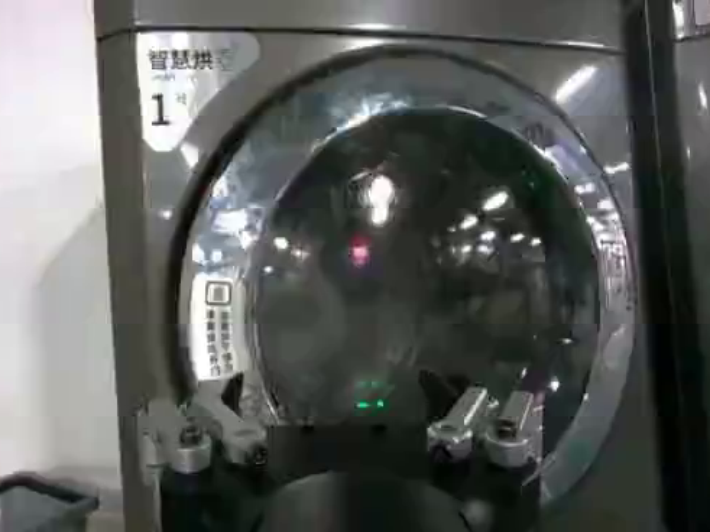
The door @ (x=431, y=259) appears at a camera distance of 60.7 cm.
Measured point to point, the surface at (x=187, y=148) and the surface at (x=327, y=359) are 28.7 cm apart.
Relative to the surface at (x=187, y=148), the surface at (x=621, y=378) is further back by 12.5 cm.
The surface at (x=145, y=169) appears at a camera distance of 48.3 cm.
From the camera's viewpoint, the farther of the surface at (x=327, y=359) and the surface at (x=116, y=334) is the surface at (x=327, y=359).
From where the picture was taken, the surface at (x=373, y=45) is about 56.4 cm away.
